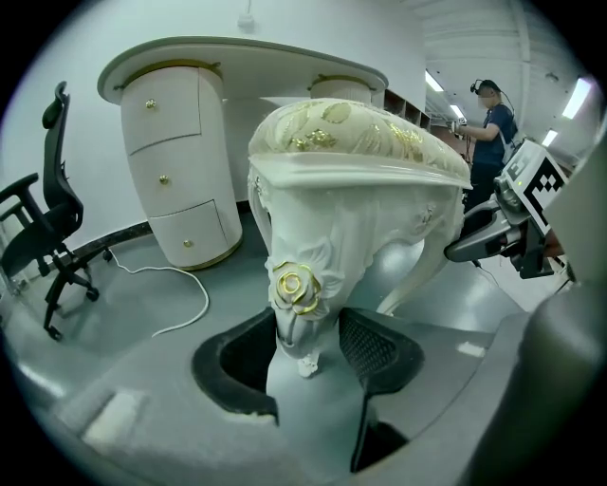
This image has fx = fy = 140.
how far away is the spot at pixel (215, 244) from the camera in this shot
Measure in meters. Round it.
0.51 meters
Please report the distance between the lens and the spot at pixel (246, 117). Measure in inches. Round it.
26 inches
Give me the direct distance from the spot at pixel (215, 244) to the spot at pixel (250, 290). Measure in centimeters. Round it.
23 centimeters
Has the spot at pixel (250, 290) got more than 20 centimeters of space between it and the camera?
yes
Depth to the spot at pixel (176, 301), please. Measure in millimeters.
390 millimeters
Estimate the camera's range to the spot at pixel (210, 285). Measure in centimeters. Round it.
47 centimeters
